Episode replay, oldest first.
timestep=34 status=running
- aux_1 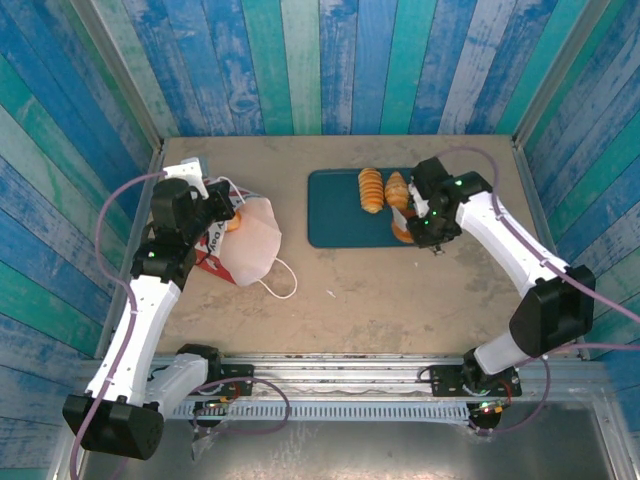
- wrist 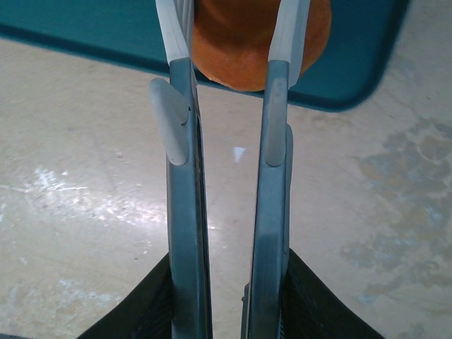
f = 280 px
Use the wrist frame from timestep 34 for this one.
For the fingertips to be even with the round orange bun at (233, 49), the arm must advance 0.071 metres.
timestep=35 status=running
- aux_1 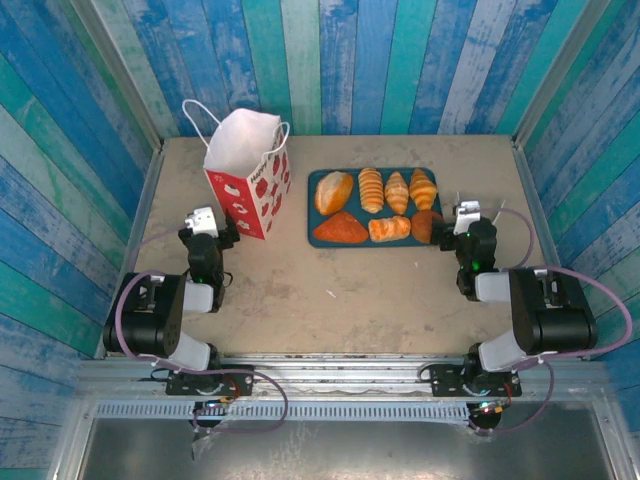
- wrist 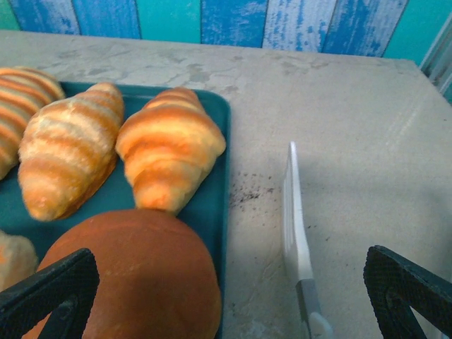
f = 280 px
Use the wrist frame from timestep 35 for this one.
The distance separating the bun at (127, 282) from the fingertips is 0.051 metres.
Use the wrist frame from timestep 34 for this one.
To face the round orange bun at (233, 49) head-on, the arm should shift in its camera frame up.
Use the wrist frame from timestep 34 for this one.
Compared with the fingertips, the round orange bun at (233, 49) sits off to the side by 0.001 metres right.
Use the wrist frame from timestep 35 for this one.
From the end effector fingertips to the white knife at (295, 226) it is 0.066 metres.
